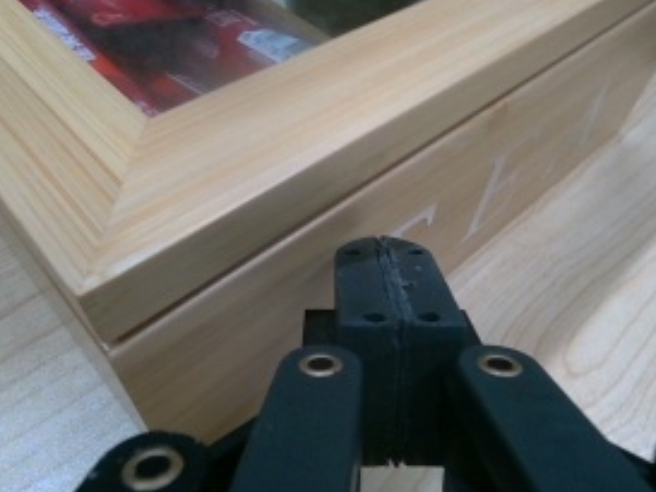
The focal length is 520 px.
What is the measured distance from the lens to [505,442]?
0.187 ft

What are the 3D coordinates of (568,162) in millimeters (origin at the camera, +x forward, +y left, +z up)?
(201, -93, 32)

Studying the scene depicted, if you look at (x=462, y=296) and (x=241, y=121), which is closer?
(x=241, y=121)

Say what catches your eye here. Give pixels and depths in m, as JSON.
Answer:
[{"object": "wooden tea box", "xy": [299, 145], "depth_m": 0.080}]

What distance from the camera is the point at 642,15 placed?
15.2 cm

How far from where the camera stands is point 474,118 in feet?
0.37

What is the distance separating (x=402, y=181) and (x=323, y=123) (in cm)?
2.7

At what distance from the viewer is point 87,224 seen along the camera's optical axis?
6.7 centimetres

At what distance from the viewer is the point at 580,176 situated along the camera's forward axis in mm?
215

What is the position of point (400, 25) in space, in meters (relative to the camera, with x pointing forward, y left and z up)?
(0.104, -0.014, 0.044)

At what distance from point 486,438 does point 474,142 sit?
0.246 feet

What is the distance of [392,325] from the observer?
74 mm

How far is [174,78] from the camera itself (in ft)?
0.42

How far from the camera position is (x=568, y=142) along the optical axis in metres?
0.18

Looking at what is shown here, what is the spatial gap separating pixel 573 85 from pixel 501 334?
0.252ft

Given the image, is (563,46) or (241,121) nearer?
(241,121)

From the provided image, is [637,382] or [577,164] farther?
[577,164]

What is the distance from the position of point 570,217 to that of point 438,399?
14.8 centimetres
